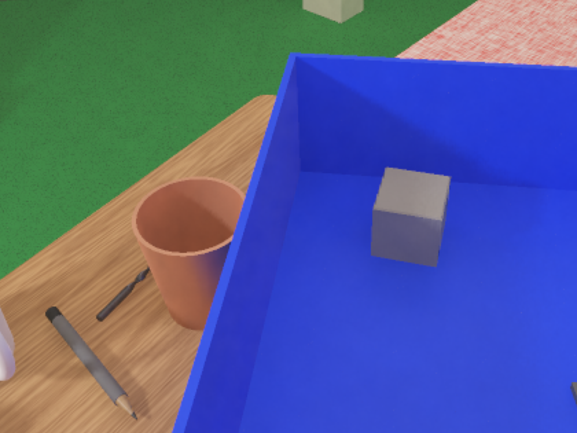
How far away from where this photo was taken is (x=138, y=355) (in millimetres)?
532

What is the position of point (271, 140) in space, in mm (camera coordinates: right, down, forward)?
(-12, -52, 513)

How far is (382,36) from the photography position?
2.29 metres

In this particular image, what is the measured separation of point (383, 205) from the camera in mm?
557

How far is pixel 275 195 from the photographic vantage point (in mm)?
548

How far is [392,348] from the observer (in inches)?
20.62

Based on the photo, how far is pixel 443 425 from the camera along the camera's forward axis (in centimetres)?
47.8

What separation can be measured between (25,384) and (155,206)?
0.15 meters

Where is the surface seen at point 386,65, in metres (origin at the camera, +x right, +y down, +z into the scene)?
(0.077, -0.118, 0.585)

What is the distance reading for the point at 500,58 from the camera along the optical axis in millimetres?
806

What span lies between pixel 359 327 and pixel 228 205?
127 millimetres

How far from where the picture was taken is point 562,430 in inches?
18.58

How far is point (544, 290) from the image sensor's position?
0.56 meters

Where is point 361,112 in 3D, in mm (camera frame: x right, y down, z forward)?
(61, -86, 618)
